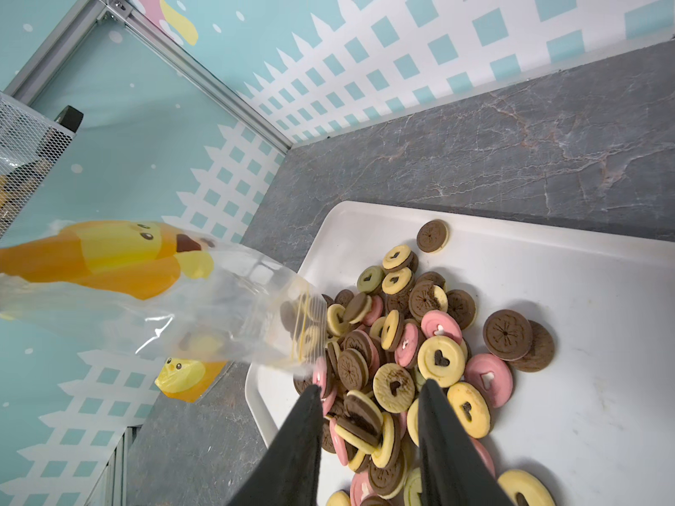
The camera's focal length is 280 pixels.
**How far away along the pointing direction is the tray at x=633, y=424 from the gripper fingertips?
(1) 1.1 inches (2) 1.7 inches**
(1)

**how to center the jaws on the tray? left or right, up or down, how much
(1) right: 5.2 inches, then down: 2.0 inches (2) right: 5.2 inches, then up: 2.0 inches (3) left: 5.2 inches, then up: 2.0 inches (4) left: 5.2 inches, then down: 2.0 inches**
(1)

